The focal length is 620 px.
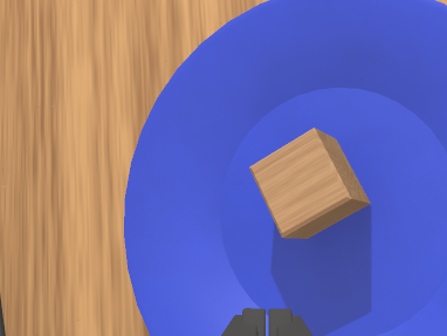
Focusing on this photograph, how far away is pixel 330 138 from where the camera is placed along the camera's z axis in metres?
0.240

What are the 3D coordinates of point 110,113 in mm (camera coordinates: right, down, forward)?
(-56, -27, 311)

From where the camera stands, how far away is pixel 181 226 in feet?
0.892

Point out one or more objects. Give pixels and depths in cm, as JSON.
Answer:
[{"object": "plate", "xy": [427, 170], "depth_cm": 23.3}, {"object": "cube", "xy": [308, 185], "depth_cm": 22.3}]

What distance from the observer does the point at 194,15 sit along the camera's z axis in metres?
0.295

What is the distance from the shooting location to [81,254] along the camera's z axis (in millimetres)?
309

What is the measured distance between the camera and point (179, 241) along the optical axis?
27.1 cm

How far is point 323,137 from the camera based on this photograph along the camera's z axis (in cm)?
23.0

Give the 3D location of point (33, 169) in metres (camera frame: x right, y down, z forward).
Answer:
(-0.099, 0.000, 0.330)

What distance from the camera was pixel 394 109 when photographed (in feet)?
0.791

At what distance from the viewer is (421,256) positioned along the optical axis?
0.230 meters
